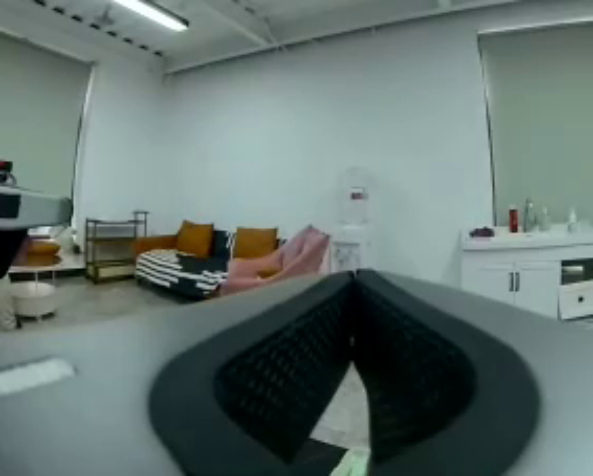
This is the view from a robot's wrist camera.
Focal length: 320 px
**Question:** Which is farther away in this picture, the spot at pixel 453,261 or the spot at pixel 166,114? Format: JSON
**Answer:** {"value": "spot at pixel 166,114"}

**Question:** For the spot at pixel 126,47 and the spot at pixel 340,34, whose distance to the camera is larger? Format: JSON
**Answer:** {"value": "spot at pixel 126,47"}

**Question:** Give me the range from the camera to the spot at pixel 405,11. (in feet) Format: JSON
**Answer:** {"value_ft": 6.7}

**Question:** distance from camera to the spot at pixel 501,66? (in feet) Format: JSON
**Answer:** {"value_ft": 6.4}

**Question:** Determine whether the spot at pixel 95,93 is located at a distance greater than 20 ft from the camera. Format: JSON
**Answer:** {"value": false}

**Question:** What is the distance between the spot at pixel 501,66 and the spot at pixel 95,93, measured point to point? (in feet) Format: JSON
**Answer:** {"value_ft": 14.2}

